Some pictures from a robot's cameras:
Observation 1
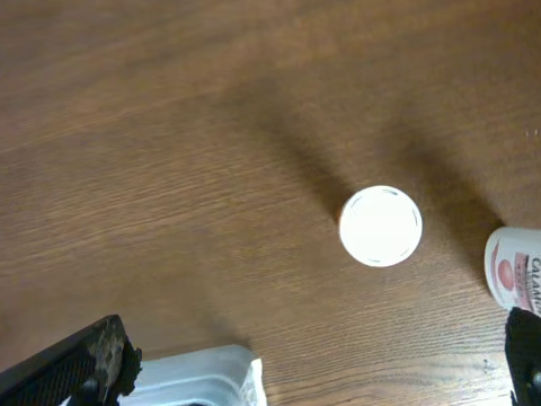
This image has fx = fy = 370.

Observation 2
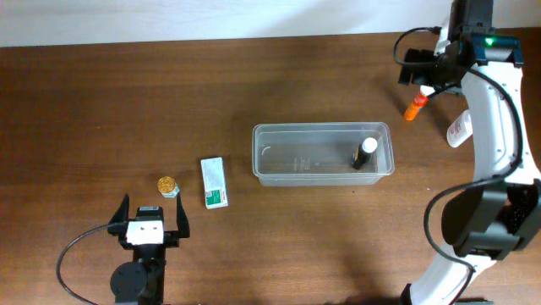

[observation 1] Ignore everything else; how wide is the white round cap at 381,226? My estimate is 3.6 cm.
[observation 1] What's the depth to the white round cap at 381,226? The white round cap at 381,226 sits about 15.5 cm away.
